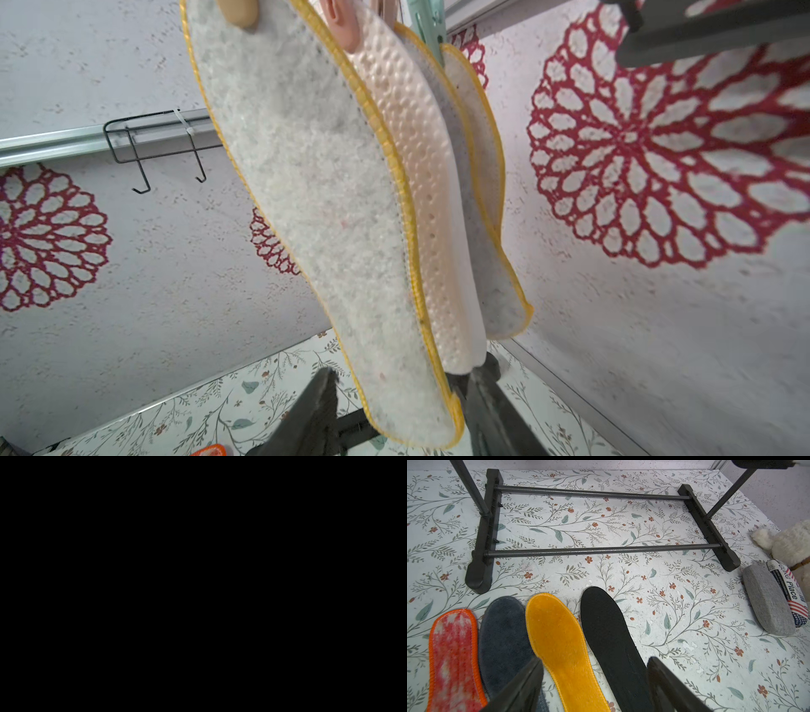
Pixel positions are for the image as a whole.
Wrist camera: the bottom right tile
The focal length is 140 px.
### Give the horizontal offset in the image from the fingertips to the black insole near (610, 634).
Right: 1.9 cm.

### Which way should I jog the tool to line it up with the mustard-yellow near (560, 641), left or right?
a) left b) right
a

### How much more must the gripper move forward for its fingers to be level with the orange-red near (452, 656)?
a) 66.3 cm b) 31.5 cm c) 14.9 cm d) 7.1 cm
d

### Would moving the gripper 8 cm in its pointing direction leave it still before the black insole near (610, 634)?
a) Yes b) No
a

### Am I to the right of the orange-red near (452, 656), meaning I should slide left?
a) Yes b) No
a

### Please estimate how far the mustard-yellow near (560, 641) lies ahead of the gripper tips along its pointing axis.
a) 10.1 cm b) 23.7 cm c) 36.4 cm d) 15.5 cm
a

